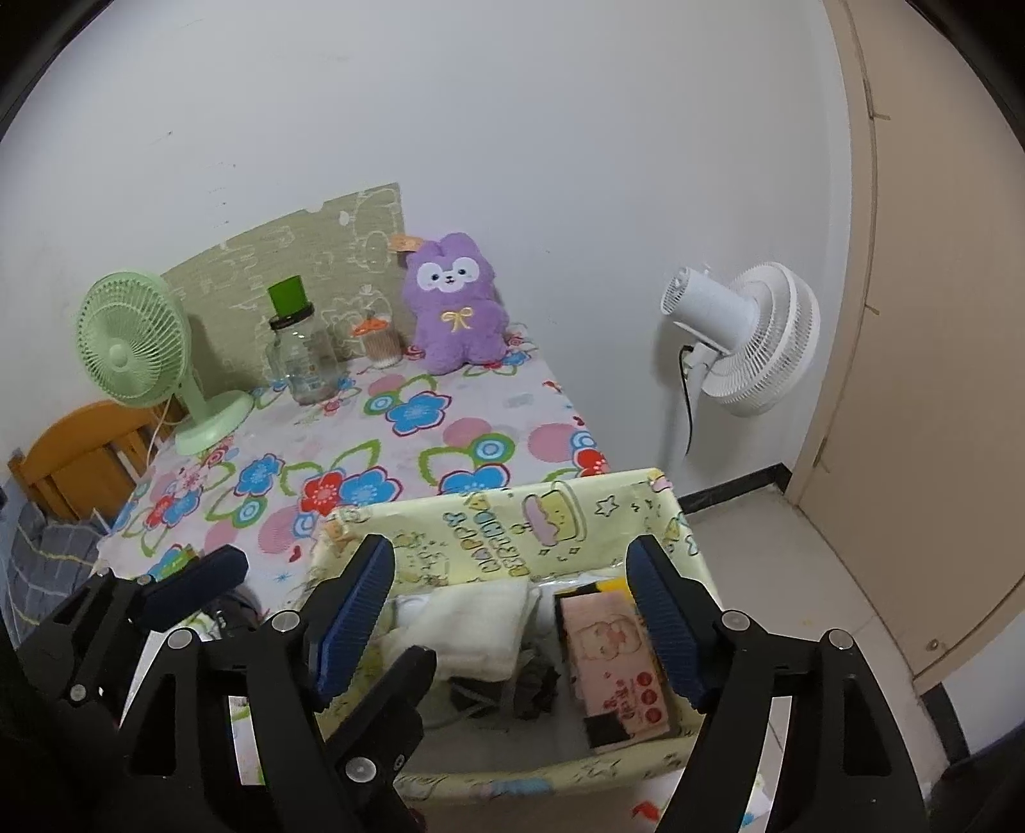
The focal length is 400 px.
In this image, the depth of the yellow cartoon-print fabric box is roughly 22.3 centimetres.
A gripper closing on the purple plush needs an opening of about 12.0 centimetres.
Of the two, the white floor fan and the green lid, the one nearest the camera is the green lid.
